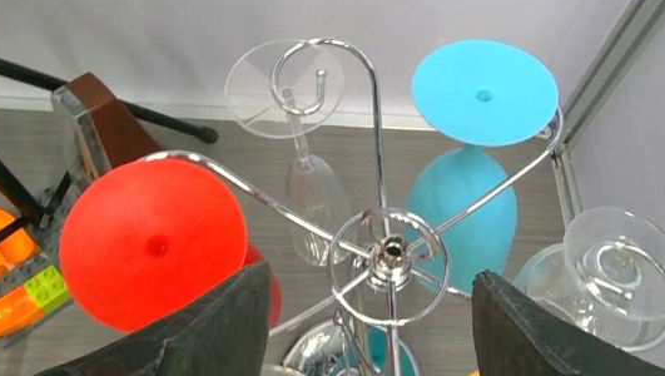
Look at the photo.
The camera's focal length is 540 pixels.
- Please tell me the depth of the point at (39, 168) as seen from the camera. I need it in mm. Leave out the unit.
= 647
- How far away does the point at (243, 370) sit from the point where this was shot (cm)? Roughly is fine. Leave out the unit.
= 12
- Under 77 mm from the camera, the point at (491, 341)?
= No
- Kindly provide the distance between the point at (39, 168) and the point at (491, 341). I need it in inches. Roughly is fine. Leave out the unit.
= 26
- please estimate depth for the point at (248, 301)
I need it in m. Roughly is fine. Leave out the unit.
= 0.12
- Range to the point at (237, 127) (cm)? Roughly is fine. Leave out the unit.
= 69
